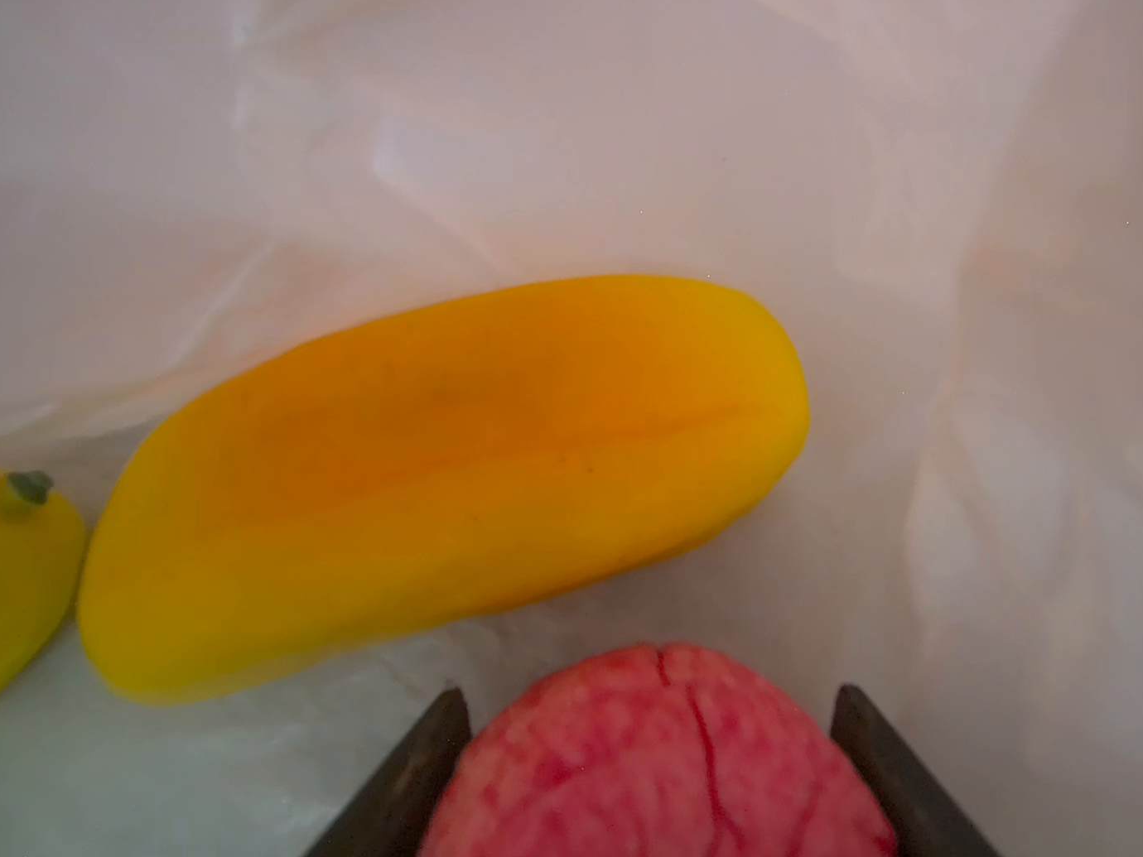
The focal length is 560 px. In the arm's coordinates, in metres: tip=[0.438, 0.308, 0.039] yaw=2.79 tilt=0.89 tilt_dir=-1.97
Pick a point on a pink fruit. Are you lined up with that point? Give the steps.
Pink fruit: at (659, 784)
Going straight down, the gripper lands at: (643, 720)
Offset right in the picture ≈ 0.000 m
Offset up in the picture ≈ -0.004 m
Picture right, in the arm's axes = (cos(yaw), sin(yaw)) = (cos(2.79), sin(2.79)) = (-0.939, 0.344)
Picture up, in the arm's axes = (-sin(yaw), cos(yaw)) = (-0.344, -0.939)
Move = offset right × picture right + offset up × picture up = 0.000 × (-0.939, 0.344) + (-0.004) × (-0.344, -0.939) = (0.001, 0.004) m
Target = tip + move = (0.438, 0.308) + (0.001, 0.004) = (0.439, 0.312) m
Length of the move = √(0.001² + 0.004²) = 0.004 m
Lined up (within 0.02 m)? 0.004 < 0.02, so yes
